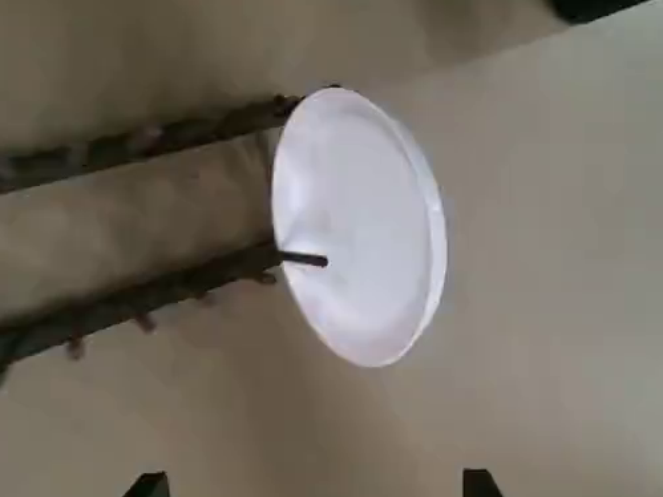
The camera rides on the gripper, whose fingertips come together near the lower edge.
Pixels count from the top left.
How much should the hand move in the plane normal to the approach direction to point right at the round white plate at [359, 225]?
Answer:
right 0.6 inches, then up 3.1 inches
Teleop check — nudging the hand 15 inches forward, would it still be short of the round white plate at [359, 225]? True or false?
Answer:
false
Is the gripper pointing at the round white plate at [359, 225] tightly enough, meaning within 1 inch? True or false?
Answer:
false
